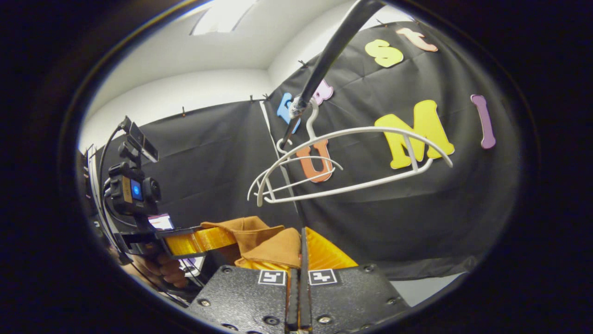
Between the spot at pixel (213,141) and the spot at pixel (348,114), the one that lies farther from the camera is the spot at pixel (213,141).
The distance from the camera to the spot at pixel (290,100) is 1056 millimetres.
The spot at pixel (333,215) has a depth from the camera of 960 millimetres.
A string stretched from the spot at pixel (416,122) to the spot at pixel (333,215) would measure 823 millimetres.
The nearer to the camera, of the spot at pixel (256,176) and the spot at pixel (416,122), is the spot at pixel (416,122).
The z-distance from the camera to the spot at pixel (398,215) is 638 millimetres.
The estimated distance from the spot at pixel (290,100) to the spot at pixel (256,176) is 737 millimetres.
